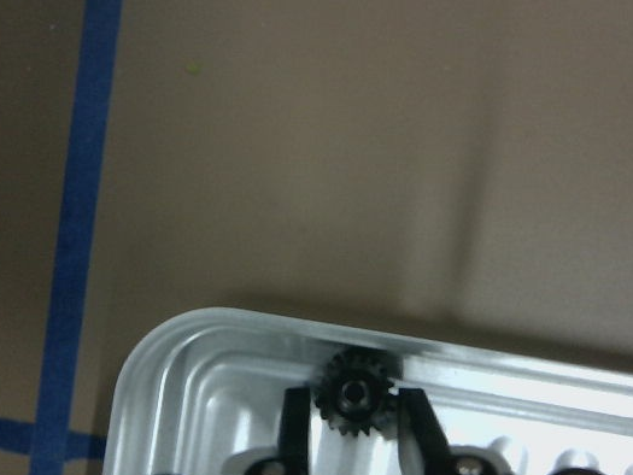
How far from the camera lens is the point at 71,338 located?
16.1cm

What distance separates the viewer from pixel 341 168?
15.6 centimetres

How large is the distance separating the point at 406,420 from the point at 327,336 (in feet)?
0.095

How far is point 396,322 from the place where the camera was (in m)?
0.160

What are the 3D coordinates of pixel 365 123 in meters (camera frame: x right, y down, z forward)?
(0.014, -0.032, 0.154)

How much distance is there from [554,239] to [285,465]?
3.76 inches

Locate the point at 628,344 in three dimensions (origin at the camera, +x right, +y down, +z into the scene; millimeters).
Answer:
(89, 30, 160)

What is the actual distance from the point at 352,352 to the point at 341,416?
0.055 feet

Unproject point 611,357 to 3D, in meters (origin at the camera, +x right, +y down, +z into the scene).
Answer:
(0.084, 0.034, 0.161)

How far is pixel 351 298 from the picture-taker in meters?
0.159

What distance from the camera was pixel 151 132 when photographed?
0.508ft

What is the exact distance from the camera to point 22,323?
16.1cm

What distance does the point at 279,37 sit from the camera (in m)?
0.152

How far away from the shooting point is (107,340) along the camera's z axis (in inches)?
6.34

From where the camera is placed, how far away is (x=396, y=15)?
0.151 meters

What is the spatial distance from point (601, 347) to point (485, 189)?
56 millimetres

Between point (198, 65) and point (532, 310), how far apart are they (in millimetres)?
116

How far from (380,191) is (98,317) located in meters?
0.088
